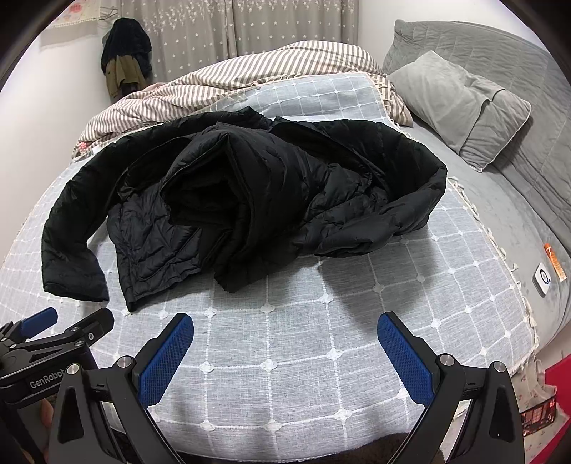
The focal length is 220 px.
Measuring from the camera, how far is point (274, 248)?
289mm

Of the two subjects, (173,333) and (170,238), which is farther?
(170,238)

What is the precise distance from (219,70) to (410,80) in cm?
81.2

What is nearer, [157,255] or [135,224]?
[157,255]

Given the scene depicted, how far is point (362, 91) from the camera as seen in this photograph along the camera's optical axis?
0.63 metres

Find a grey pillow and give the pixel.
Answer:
(460, 103)

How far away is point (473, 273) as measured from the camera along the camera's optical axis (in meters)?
0.28

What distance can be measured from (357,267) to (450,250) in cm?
19.4

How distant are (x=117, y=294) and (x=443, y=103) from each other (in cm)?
108.5

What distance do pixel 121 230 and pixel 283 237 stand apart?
315 millimetres

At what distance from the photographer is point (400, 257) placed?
30.7 centimetres

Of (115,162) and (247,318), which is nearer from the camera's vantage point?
(247,318)

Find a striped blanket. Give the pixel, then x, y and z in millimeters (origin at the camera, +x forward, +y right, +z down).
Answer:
(232,77), at (647, -213, -676)

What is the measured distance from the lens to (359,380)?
0.671 feet

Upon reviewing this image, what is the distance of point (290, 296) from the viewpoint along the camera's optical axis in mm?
277

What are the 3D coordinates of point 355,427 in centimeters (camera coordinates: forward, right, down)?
(17.0, 7.4, 19.0)

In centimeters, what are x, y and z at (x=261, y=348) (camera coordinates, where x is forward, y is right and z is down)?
(23.6, -2.9, 11.4)

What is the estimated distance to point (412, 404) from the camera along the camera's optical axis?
0.17 m

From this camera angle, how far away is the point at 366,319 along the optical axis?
0.25 metres
